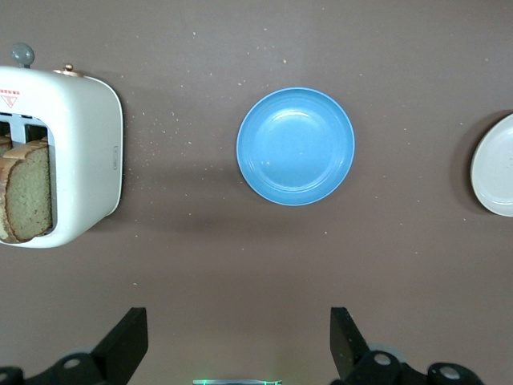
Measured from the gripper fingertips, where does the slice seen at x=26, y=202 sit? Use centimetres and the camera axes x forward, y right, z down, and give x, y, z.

[18.1, -25.2, -5.5]

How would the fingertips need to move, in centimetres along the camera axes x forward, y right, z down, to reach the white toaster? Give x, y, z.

[19.8, -21.4, -16.8]

